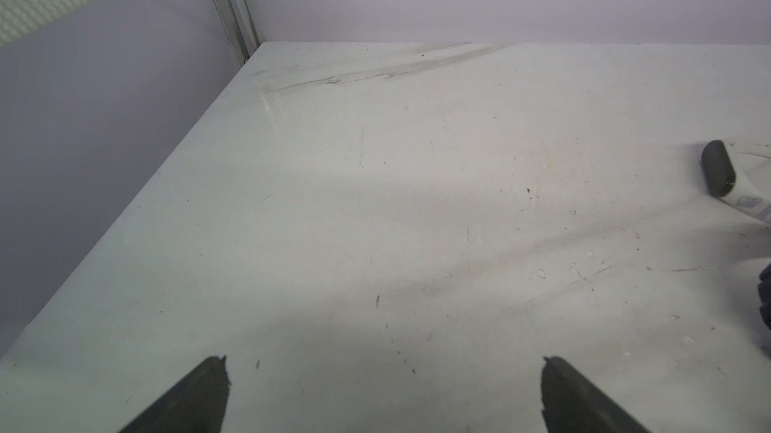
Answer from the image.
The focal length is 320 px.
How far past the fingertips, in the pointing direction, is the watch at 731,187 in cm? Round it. 12
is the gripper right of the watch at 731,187 no
